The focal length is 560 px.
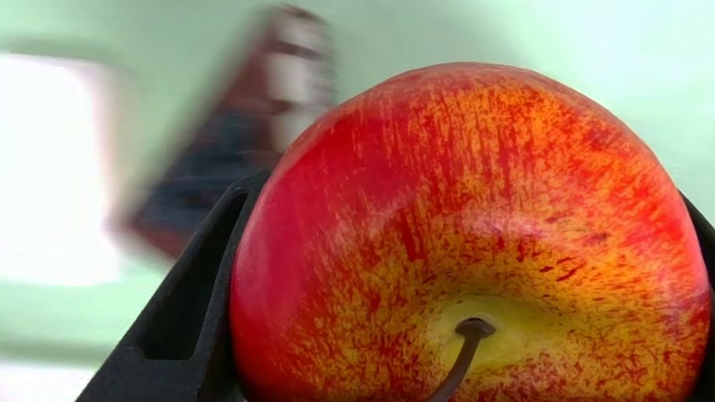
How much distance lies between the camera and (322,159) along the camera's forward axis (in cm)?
7.3

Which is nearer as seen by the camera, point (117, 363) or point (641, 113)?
point (117, 363)

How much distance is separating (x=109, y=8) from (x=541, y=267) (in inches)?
8.75

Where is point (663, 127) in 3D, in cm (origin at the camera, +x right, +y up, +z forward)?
(10.1, 2.4, 17.7)

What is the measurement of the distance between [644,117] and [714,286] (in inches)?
4.34

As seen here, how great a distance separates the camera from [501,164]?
0.067 meters

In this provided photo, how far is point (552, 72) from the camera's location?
185 millimetres

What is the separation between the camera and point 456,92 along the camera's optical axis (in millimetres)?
73

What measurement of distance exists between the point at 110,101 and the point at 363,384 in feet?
0.588

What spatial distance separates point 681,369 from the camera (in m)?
0.071

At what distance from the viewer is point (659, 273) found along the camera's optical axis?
0.225 ft

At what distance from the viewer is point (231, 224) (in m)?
0.101

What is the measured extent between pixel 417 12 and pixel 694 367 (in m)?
0.154

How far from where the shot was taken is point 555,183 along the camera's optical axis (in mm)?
67

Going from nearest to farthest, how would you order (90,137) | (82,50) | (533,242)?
(533,242)
(90,137)
(82,50)

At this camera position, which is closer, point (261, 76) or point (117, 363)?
point (117, 363)

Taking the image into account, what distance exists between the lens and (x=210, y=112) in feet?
0.578

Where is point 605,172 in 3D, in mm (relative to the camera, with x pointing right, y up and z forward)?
(32, 4, 68)

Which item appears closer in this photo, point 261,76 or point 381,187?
point 381,187

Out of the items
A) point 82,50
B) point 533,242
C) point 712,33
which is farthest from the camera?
point 82,50

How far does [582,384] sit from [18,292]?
0.910 feet

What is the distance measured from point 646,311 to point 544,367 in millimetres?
15

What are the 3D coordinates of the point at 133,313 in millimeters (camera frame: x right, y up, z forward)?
(-99, -50, 254)
